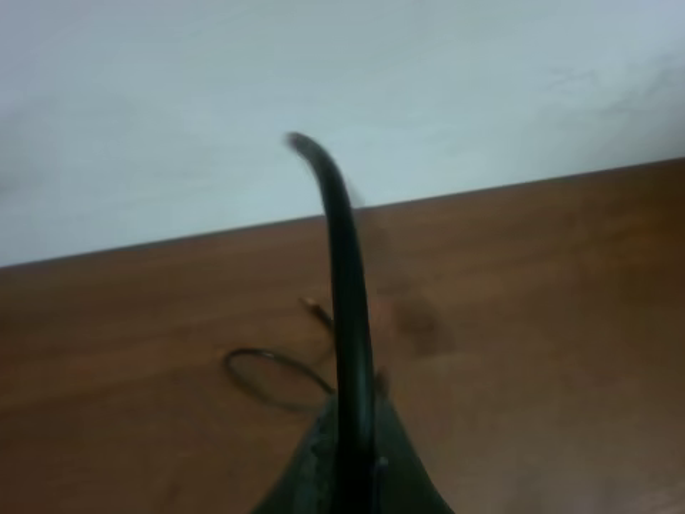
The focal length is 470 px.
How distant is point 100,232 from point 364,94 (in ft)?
1.02

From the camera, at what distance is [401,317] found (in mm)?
524

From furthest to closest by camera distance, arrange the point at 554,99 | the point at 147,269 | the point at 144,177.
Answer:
the point at 147,269 → the point at 554,99 → the point at 144,177

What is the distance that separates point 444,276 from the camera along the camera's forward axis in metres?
0.55

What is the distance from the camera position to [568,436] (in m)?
0.48

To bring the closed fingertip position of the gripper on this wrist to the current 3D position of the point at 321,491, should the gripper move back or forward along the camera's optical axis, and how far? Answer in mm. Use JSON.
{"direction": "back", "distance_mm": 36}

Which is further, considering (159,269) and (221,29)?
(159,269)

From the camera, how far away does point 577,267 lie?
0.58 m

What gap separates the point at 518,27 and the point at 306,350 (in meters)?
0.37

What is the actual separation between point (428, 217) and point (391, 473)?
542 millimetres

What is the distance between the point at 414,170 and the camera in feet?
1.76

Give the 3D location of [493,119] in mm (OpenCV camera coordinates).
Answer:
(160, -146, 482)

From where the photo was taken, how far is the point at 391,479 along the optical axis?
6.2cm

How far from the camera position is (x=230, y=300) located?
51.5 centimetres

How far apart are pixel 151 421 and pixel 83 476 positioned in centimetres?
7.0

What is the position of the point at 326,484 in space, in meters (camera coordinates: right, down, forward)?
(-0.002, 0.030, 0.061)

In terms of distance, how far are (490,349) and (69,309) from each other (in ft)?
1.49

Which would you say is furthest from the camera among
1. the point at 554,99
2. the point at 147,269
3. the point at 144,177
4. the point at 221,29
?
the point at 147,269

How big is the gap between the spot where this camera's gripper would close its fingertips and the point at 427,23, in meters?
0.34

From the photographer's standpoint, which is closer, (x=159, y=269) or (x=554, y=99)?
(x=554, y=99)

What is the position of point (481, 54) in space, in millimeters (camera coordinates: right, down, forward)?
(122, -176, 397)

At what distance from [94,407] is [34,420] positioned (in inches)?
2.03

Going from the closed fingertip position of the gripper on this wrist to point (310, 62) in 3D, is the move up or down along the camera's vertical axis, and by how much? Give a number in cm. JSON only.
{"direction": "up", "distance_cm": 18.7}

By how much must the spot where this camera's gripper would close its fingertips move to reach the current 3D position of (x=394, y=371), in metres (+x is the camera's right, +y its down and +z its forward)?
(0.053, 0.090, 0.401)

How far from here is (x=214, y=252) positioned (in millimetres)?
539

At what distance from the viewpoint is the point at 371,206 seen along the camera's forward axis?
0.59 metres

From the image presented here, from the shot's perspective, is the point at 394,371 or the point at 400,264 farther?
the point at 400,264
